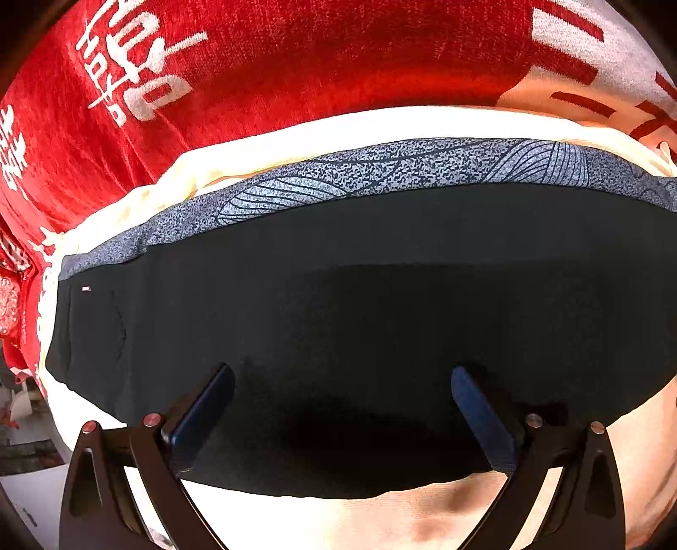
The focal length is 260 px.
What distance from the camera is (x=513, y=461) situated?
5.0cm

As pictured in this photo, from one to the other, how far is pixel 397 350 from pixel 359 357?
0.025 m

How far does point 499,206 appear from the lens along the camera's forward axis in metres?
0.160

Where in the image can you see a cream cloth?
(339,127)

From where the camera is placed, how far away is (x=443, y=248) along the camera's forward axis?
0.541 feet

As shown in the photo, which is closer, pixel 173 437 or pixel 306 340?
pixel 173 437

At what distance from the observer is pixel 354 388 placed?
0.158 meters

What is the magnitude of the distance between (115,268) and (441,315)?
41.4cm

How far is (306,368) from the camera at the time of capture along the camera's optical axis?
0.556ft

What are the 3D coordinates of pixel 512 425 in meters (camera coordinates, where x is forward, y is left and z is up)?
(0.060, -0.055, -0.044)

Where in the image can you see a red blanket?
(317,59)

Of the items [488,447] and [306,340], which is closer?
[488,447]

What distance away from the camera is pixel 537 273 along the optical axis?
5.64 inches

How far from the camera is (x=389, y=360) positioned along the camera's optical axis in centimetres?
15.7

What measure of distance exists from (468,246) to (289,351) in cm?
14.3

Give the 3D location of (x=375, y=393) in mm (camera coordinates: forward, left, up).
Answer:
(154, -23, -68)

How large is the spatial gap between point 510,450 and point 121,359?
364 mm

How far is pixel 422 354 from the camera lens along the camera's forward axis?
0.502 feet
